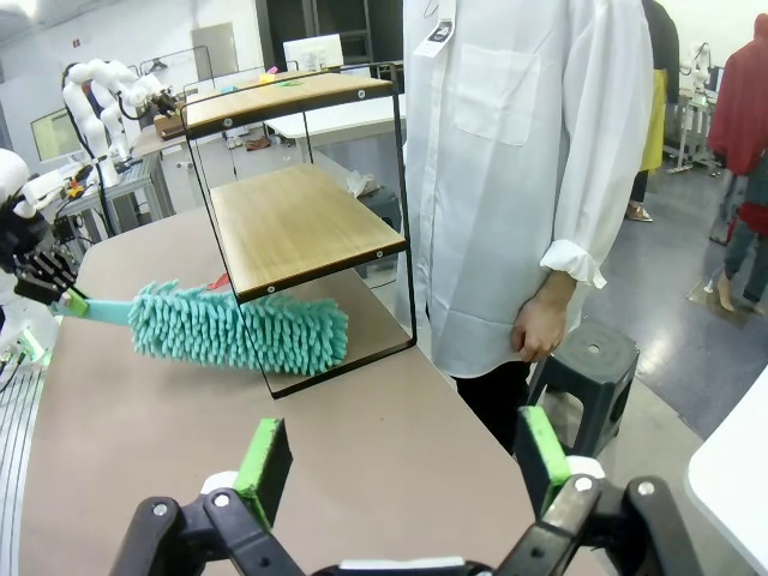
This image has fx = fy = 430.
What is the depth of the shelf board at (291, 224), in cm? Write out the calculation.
True size ≈ 19.7 cm
Edges: (222, 247), (359, 202)
Apparent size = √((359 − 222)² + (247 − 202)²) = 144 px
Depth = focal length × true size ÷ apparent size = 430 × 19.7 ÷ 144 = 58.8 cm
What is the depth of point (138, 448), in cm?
46.6
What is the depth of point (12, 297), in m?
0.746
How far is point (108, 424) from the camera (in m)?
0.500
